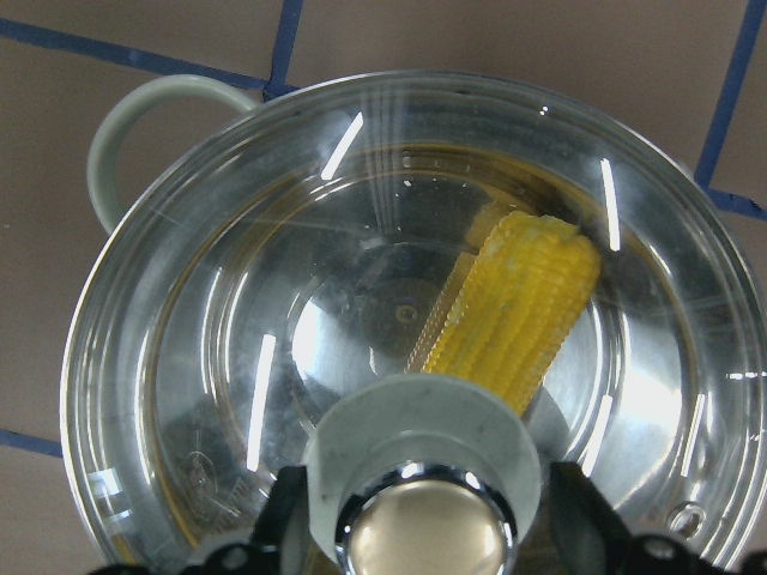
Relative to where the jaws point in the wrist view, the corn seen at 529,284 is 2 in up.
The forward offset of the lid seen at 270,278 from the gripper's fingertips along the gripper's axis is 4 in.
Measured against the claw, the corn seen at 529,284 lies right.
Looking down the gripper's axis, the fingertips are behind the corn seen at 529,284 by 3 in.
